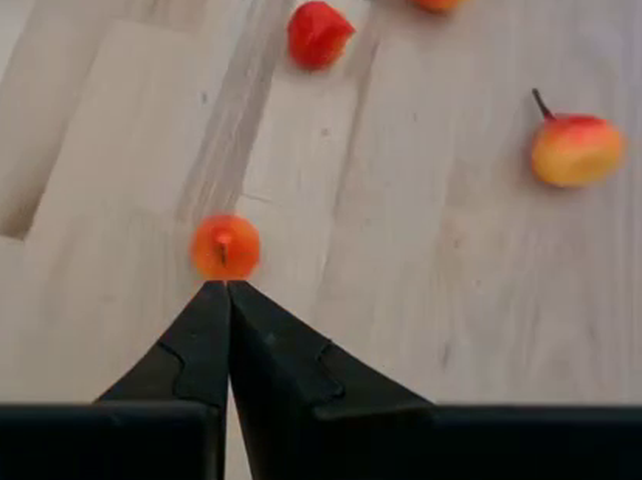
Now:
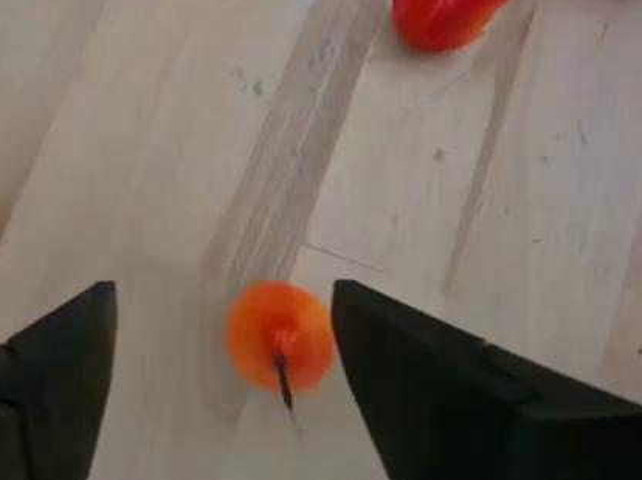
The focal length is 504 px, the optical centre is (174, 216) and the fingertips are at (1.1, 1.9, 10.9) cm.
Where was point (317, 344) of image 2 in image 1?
[248, 247]
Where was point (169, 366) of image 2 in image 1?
[156, 279]
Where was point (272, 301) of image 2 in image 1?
[218, 223]
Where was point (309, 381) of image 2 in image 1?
[244, 271]
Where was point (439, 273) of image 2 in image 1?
[329, 206]
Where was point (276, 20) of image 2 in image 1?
[214, 54]
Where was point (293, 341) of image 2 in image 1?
[230, 240]
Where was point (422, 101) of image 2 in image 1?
[311, 99]
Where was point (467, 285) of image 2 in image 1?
[348, 213]
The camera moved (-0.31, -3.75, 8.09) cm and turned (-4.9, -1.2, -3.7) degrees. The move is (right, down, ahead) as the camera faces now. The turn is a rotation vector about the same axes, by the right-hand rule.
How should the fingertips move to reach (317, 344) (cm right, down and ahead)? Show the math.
Same point in image 1: (248, 247)
Lens distortion: small
With the camera's turn undone = (248, 247) rotated by (4.9, 1.2, 3.7) degrees = (258, 209)
Shift in y = 209 - 344 = -135 px
Pixels from centre = 209 - 216 = -7 px
Depth = (focal length * move down - pixels from centre * move ahead) / shift = (504 * (-3.75) - (-7) * 8.09) / (-135) = (-1890 - (-56.63)) / (-135) = -1833.37 / (-135) = 13.6 cm
Right of the camera = (x - centre x) * depth / focal length = (317 - 174) * 13.6 / 504 = 3.9 cm
Down from the camera = (y - centre y) * depth / focal length = (344 - 216) * 13.6 / 504 = 3.5 cm
From the fingertips = (right, down, depth) - fingertips = (3.9, 3.5, 13.6) - (1.1, 1.9, 10.9) = (2.8, 1.6, 2.7) cm
Between the fingers? no
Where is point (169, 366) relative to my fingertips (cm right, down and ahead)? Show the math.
Same point in image 1: (156, 279)
Lens distortion: small
With the camera's turn undone = (156, 279) rotated by (4.9, 1.2, 3.7) degrees = (164, 235)
Shift in y = 235 - 366 = -131 px
Pixels from centre = 235 - 216 = 19 px
Depth = (focal length * move down - pixels from centre * move ahead) / shift = (504 * (-3.75) - 19 * 8.09) / (-131) = (-1890 - 153.71) / (-131) = -2043.71 / (-131) = 15.6 cm
Right of the camera = (x - centre x) * depth / focal length = (169 - 174) * 15.6 / 504 = -0.2 cm
Down from the camera = (y - centre y) * depth / focal length = (366 - 216) * 15.6 / 504 = 4.6 cm
From the fingertips = (right, down, depth) - fingertips = (-0.2, 4.6, 15.6) - (1.1, 1.9, 10.9) = (-1.3, 2.7, 4.7) cm
Between the fingers? no
